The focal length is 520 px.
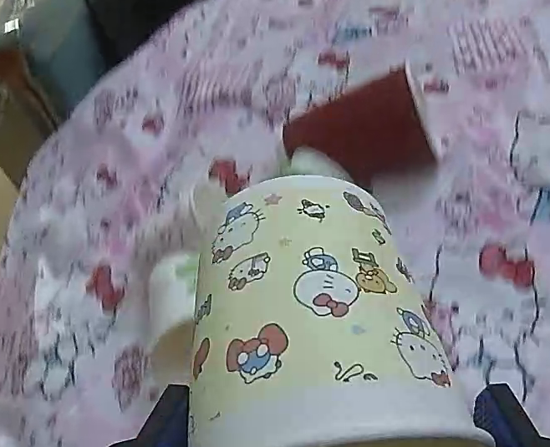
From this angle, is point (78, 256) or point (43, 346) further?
point (78, 256)

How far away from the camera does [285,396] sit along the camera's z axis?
0.266 ft

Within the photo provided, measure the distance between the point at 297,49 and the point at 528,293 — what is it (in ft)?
1.451

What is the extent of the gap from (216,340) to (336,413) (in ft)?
0.106

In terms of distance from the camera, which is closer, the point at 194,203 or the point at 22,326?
the point at 194,203

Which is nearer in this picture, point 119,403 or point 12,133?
point 119,403

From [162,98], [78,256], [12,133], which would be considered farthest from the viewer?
[12,133]

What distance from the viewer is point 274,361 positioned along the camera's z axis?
87mm

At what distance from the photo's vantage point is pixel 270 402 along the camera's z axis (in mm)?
81

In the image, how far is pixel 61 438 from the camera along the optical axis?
1.111ft

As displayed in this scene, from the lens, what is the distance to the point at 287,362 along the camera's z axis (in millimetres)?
86

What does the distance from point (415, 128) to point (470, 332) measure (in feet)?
0.523

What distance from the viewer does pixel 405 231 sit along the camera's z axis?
0.385 m

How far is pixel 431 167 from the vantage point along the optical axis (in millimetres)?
424

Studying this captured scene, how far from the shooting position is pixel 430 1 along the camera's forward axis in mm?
640

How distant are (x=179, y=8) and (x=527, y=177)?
803 mm

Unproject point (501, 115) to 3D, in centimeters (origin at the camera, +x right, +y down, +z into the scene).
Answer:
(20.7, -10.4, 44.0)

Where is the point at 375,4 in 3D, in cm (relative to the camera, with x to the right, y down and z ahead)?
(13.7, -31.9, 68.8)

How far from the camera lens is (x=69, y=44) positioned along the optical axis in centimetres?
62.5

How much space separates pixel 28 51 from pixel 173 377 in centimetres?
46.1

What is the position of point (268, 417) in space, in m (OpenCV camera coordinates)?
(-0.001, 0.031, 0.079)

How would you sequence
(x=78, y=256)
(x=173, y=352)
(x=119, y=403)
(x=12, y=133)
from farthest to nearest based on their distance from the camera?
(x=12, y=133) > (x=78, y=256) > (x=119, y=403) > (x=173, y=352)

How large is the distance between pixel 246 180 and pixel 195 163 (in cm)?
6.7
